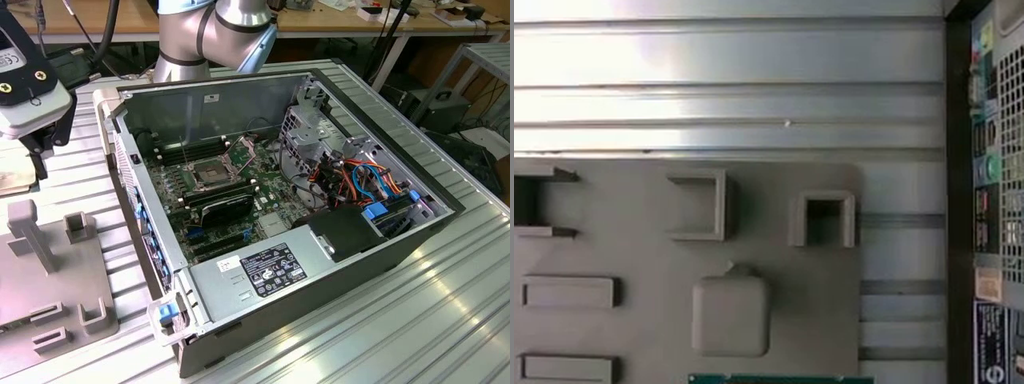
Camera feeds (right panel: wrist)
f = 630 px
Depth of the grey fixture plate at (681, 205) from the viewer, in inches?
14.7in
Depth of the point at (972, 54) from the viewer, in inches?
14.3in
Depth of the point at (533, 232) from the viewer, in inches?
13.2in
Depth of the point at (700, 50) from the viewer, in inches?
15.2in
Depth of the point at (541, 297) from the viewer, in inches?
14.2in
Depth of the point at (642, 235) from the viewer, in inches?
14.6in
